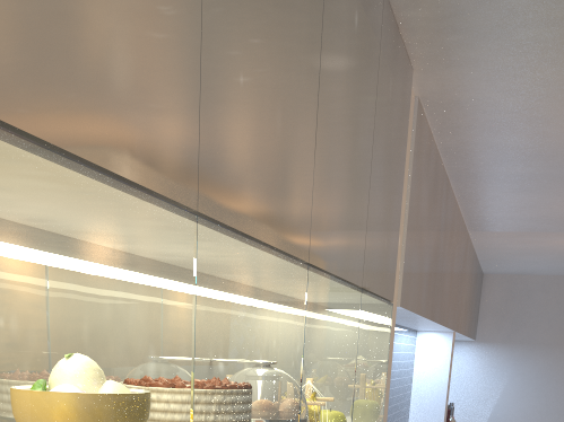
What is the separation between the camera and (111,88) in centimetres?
52

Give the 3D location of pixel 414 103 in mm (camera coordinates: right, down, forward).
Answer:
(221, -160, 1839)

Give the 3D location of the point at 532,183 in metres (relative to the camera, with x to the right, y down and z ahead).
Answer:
(0.62, -0.05, 2.63)

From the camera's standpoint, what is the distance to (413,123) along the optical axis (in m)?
1.84

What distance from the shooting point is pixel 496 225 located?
11.2ft

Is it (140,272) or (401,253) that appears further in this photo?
(401,253)

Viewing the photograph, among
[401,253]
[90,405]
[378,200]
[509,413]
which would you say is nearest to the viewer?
[90,405]

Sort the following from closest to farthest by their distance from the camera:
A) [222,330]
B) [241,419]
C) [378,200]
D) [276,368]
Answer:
[222,330] < [241,419] < [276,368] < [378,200]

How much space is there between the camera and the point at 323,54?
1020 mm

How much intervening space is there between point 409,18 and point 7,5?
1.08m

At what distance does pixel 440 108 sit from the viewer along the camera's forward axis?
6.31 feet

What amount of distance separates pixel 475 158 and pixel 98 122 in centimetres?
191

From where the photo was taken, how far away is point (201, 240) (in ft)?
2.16

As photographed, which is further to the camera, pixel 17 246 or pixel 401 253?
pixel 401 253

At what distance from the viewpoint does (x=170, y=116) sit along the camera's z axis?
23.8 inches

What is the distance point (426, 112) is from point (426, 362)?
166cm

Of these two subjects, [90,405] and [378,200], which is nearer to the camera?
[90,405]

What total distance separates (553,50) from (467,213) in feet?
5.37

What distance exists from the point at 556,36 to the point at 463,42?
0.40ft

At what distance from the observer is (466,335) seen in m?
4.23

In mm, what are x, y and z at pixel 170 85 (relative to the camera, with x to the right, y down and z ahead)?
(-63, -63, 605)

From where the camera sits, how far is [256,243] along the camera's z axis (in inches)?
31.1

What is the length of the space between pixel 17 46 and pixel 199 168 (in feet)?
0.76
